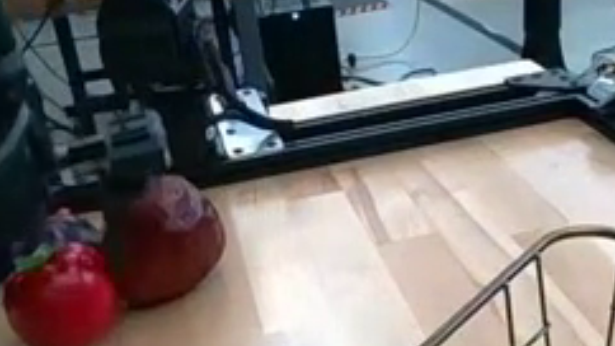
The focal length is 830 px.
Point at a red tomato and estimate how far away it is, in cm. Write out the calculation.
Position in the image: (62, 306)
Opposite edges: (10, 325), (111, 283)
Span in pixels = sqrt((111 - 10)^2 + (325 - 283)^2) = 109 px
True span: about 6.5 cm
Depth = focal length * true span / span in pixels = 830 * 6.5 / 109 = 49.5 cm
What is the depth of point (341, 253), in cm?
59.4
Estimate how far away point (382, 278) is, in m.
0.561
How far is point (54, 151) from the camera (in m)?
0.463
